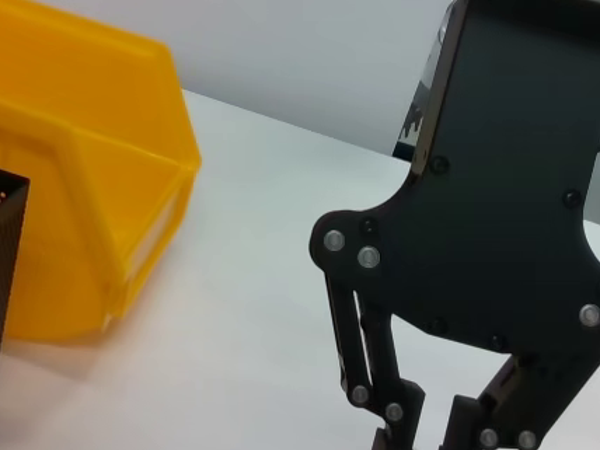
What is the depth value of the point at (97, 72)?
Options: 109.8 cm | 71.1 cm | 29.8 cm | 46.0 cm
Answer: 46.0 cm
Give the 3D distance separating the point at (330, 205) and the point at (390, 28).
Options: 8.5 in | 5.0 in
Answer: 8.5 in
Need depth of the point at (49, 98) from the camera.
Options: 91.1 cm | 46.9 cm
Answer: 46.9 cm
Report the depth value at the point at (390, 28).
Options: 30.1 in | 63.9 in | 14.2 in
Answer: 30.1 in
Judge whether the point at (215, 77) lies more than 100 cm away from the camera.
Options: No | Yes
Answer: No
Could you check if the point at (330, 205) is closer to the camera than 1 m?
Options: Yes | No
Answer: Yes
